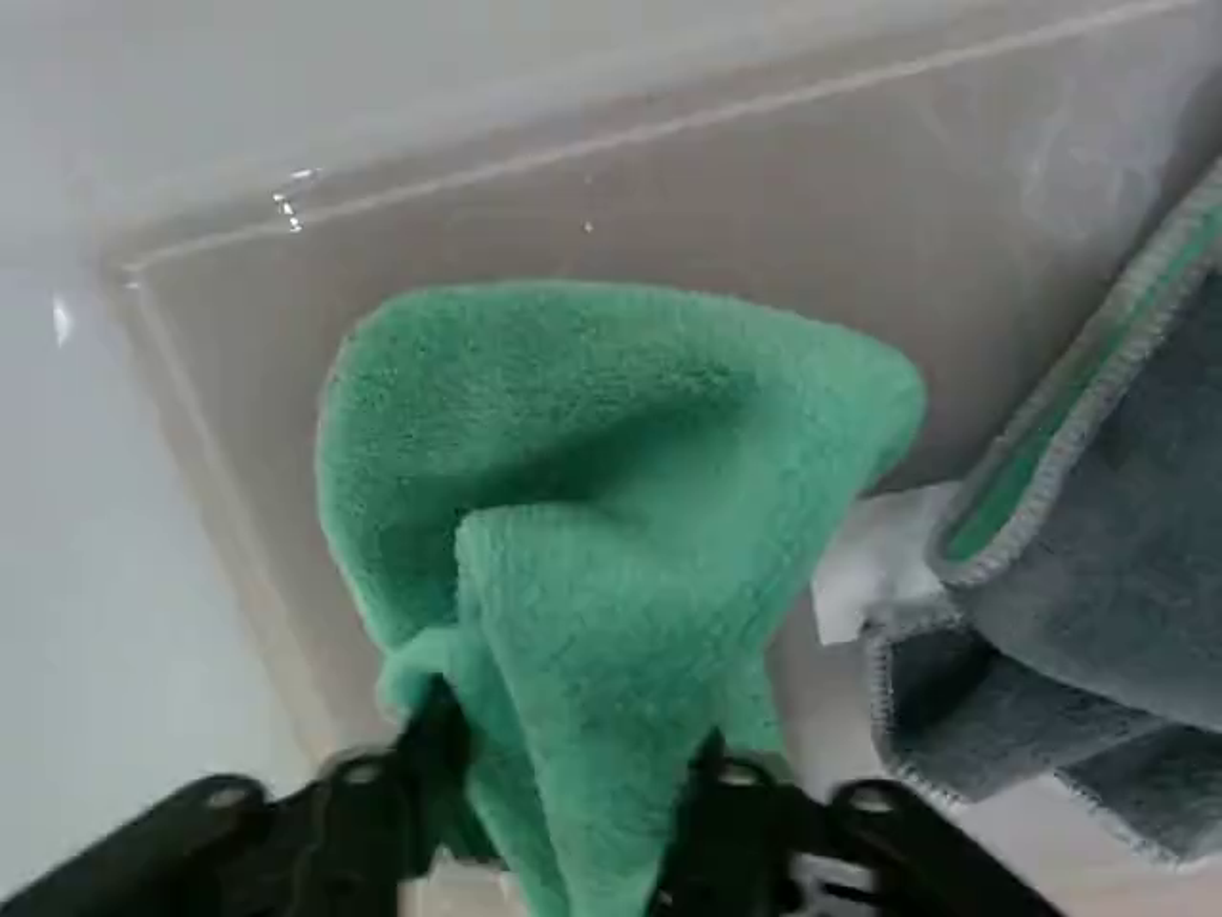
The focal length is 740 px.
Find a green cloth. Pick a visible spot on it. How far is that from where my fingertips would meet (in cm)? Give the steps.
Where the fingertips would meet: at (575, 709), depth ≈ 15.6 cm
Green cloth: at (611, 497), depth ≈ 12.7 cm
Forward = object depth − fingertip depth = 12.7 − 15.6 = -2.9 cm
Right of the fingertips ≈ 0.8 cm
Down from the fingertips ≈ -4.6 cm
Straight-line distance = √(forward² + right² + down²) = √((-2.9)² + 0.8² + (-4.6)²) = 5.5 cm
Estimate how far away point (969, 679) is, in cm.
17.3
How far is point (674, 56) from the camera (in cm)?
14.0
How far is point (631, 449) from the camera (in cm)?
12.7
